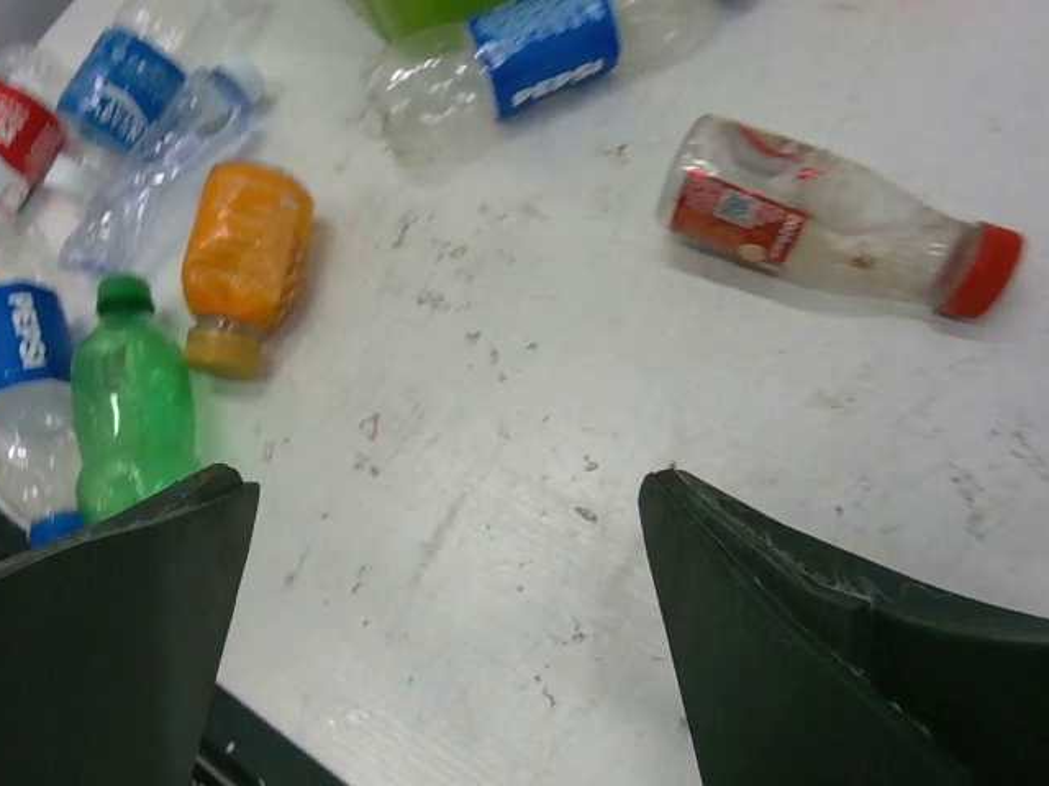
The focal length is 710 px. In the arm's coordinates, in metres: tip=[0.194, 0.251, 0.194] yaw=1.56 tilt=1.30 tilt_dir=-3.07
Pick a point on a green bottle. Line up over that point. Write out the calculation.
Green bottle: pixel (133, 388)
Where the gripper would land: (568, 599)
Gap right in the picture ≈ -0.210 m
Gap up in the picture ≈ 0.107 m
Picture right, in the arm's axes = (cos(yaw), sin(yaw)) = (cos(1.56), sin(1.56)) = (0.011, 1.000)
Picture up, in the arm's axes = (-sin(yaw), cos(yaw)) = (-1.000, 0.011)
Move = gap right × picture right + gap up × picture up = -0.210 × (0.011, 1.000) + 0.107 × (-1.000, 0.011) = (-0.109, -0.209) m
Target = tip + move = (0.194, 0.251) + (-0.109, -0.209) = (0.085, 0.042) m
Length of the move = √((-0.109)² + (-0.209)²) = 0.236 m
Lined up before the move (within 0.02 m)? 0.236 ≥ 0.02, so no
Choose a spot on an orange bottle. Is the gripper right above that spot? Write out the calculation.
Orange bottle: pixel (253, 225)
Where the gripper would land: (568, 599)
Gap right in the picture ≈ -0.150 m
Gap up in the picture ≈ 0.195 m
Picture right, in the arm's axes = (cos(yaw), sin(yaw)) = (cos(1.56), sin(1.56)) = (0.011, 1.000)
Picture up, in the arm's axes = (-sin(yaw), cos(yaw)) = (-1.000, 0.011)
Move = gap right × picture right + gap up × picture up = -0.150 × (0.011, 1.000) + 0.195 × (-1.000, 0.011) = (-0.197, -0.148) m
Target = tip + move = (0.194, 0.251) + (-0.197, -0.148) = (-0.003, 0.103) m
Length of the move = √((-0.197)² + (-0.148)²) = 0.246 m
Lined up (within 0.02 m)? 0.246 ≥ 0.02, so no
